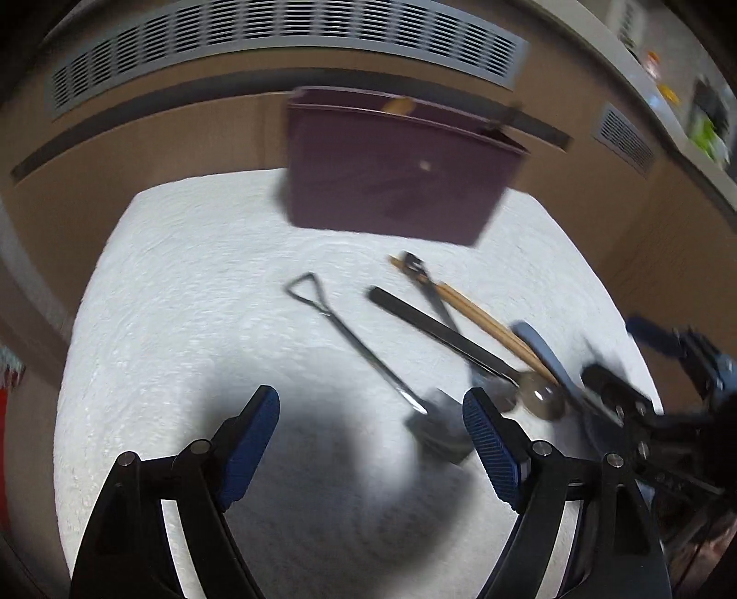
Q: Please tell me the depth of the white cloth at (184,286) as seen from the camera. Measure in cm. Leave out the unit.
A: 17
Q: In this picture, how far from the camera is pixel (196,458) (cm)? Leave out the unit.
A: 6
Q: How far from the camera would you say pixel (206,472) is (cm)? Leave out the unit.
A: 6
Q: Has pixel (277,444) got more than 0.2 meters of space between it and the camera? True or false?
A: false
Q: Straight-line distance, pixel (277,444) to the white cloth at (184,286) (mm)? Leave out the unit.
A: 130
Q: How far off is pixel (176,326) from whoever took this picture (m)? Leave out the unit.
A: 0.15
